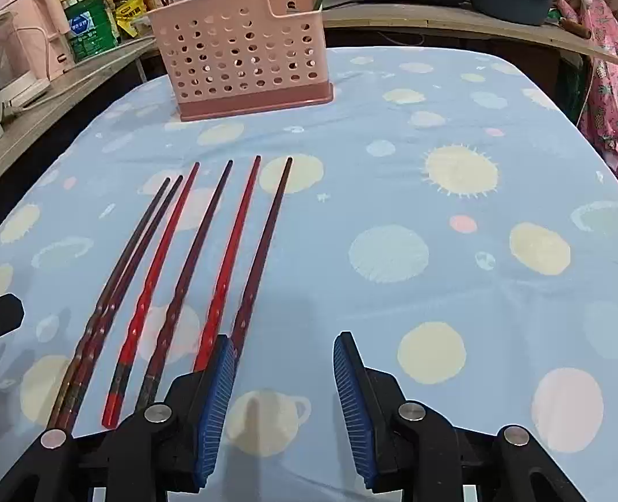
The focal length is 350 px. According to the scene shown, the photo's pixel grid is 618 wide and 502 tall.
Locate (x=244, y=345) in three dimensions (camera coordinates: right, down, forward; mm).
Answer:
(-34, 51, 184)

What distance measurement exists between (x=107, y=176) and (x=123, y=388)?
0.254m

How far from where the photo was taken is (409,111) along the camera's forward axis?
1.102 ft

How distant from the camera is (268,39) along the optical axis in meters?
0.320

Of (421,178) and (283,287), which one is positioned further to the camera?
(421,178)

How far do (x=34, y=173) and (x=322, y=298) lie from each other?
0.484 meters

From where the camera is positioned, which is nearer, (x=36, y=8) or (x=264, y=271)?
(x=264, y=271)

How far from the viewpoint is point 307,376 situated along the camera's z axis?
0.169 metres

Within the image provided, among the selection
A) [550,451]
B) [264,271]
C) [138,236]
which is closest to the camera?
[550,451]

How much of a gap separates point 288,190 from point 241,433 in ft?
0.588

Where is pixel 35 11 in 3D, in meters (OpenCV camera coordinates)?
(-0.584, -0.536, 0.468)

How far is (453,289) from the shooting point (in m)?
0.191

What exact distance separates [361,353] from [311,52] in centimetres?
31.0

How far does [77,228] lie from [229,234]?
16.1 centimetres

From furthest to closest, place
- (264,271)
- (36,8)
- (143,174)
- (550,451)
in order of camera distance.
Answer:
(36,8) > (143,174) > (264,271) > (550,451)

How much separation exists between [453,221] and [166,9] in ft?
1.133

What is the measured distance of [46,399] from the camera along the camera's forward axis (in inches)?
6.55

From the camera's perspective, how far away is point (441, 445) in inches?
2.60

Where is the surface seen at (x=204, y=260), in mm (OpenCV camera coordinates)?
(-70, 6, 231)

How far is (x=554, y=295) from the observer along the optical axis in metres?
0.176

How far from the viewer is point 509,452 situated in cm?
6.1

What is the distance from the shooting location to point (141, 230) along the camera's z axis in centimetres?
26.1

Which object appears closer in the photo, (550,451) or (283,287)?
(550,451)
